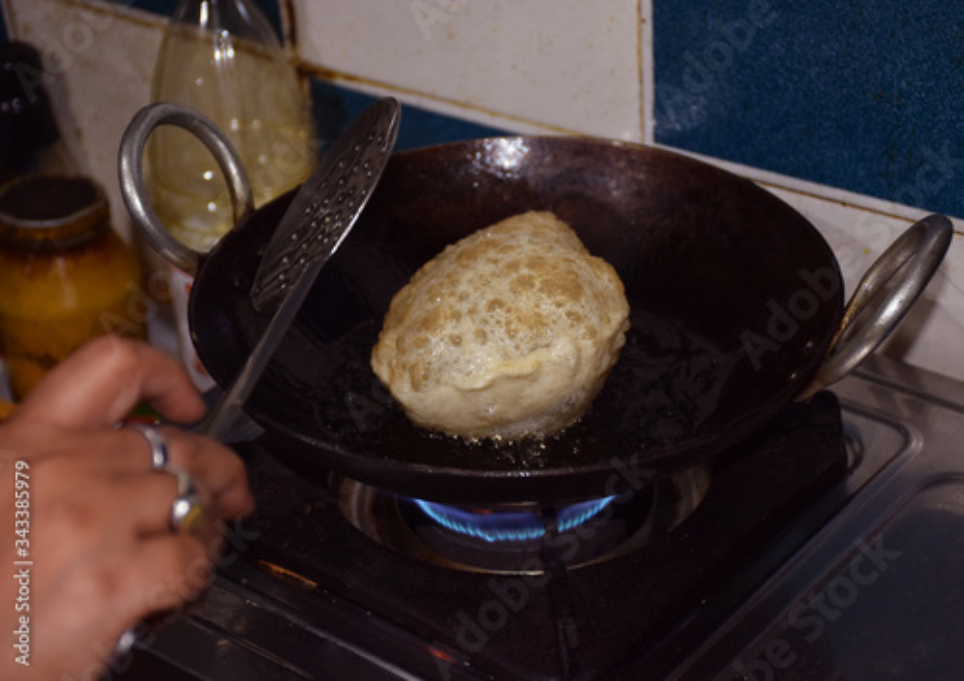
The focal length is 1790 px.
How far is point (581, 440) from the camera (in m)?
0.706
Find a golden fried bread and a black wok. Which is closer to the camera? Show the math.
Golden fried bread: pixel (504, 332), depth ≈ 69.0 cm
Black wok: pixel (627, 213), depth ≈ 77.2 cm
Comparison: 69.0 < 77.2
Closer: golden fried bread
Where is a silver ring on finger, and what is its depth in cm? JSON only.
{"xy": [186, 504], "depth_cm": 61.0}
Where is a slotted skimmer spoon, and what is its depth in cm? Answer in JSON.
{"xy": [311, 242], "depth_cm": 71.6}
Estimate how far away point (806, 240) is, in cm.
70.8
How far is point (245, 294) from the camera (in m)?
0.729
